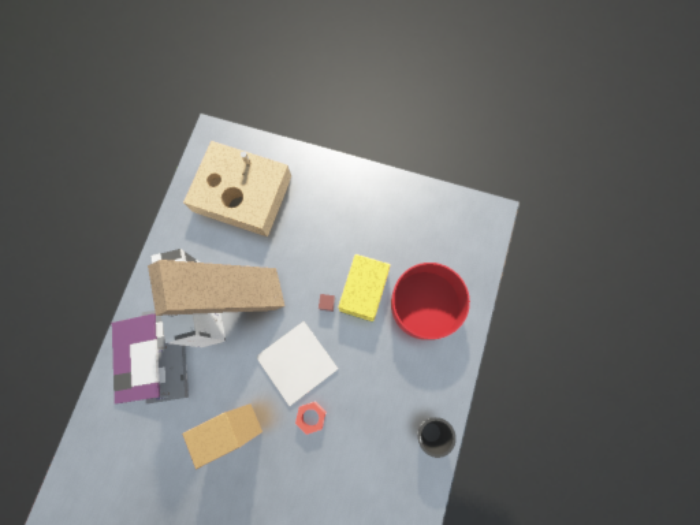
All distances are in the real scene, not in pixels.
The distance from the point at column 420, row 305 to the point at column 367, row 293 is 90 mm.
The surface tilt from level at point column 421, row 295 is 0 degrees.
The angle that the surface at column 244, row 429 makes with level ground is 90 degrees.
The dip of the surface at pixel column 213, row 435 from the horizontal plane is 0 degrees.
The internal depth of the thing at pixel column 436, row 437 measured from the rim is 48 mm.
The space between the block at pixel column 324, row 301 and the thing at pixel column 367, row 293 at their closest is 9 mm.
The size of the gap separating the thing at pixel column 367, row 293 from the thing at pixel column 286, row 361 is 53 mm.
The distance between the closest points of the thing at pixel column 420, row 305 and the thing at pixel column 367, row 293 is 14 mm.
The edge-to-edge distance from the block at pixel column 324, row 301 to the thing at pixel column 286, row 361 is 29 mm.
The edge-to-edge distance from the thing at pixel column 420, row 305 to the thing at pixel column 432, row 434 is 104 mm.
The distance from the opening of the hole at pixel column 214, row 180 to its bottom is 18 mm.
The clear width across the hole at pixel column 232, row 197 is 35 mm.
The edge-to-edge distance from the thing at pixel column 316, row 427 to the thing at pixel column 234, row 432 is 52 mm.
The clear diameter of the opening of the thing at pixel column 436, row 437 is 42 mm.
